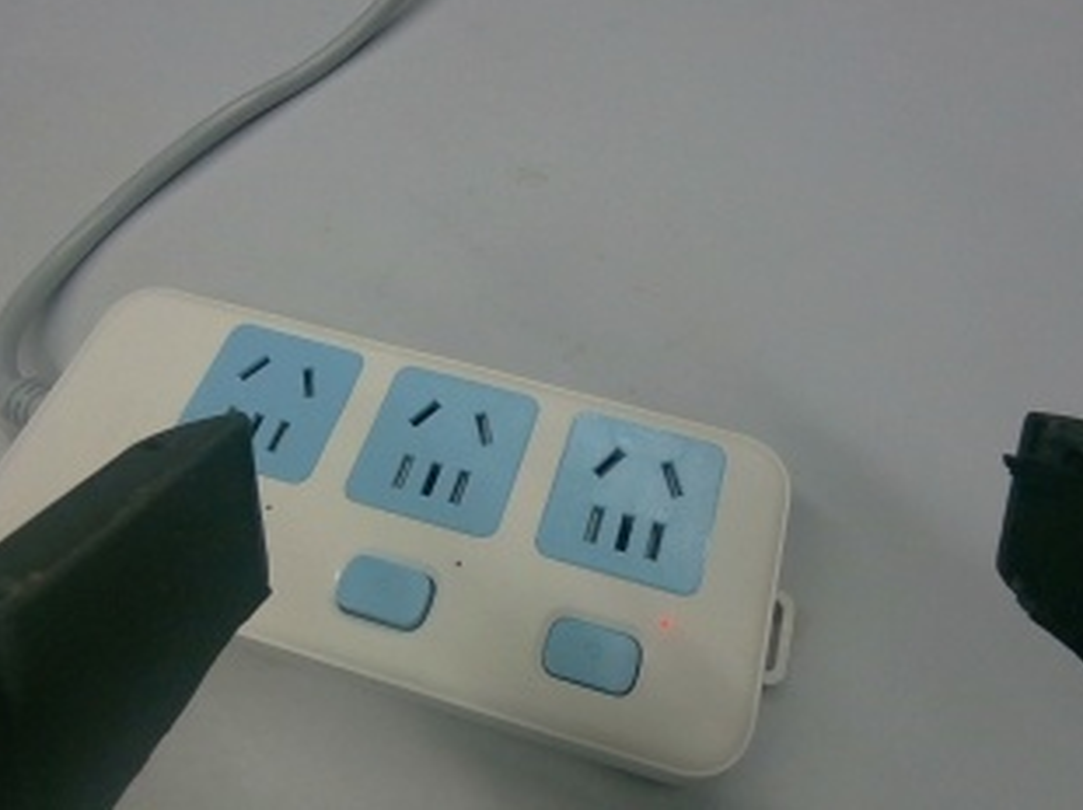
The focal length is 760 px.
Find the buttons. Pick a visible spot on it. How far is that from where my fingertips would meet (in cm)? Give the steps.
Where the fingertips would meet: pixel (621, 434), depth ~ 11.2 cm
Buttons: pixel (595, 654), depth ~ 14.3 cm
Ahead = object depth - fingertip depth = 14.3 - 11.2 = 3.1 cm
Right of the fingertips ~ -0.2 cm
Down from the fingertips ~ 4.3 cm
Straight-line distance = sqrt(ahead**2 + right**2 + down**2) = sqrt(3.1**2 + (-0.2)**2 + 4.3**2) = 5.3 cm
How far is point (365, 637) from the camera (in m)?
0.145
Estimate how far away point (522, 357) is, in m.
0.211
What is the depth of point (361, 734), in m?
0.163
